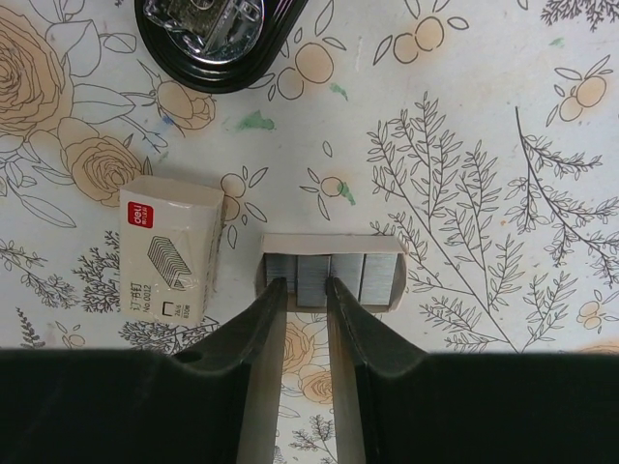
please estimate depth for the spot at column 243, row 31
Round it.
0.10m

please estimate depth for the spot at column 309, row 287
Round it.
0.16m

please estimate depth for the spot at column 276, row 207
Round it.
0.15m

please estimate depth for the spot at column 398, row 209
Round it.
0.15m

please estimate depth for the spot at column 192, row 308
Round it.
0.15m

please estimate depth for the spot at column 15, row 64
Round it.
0.12m

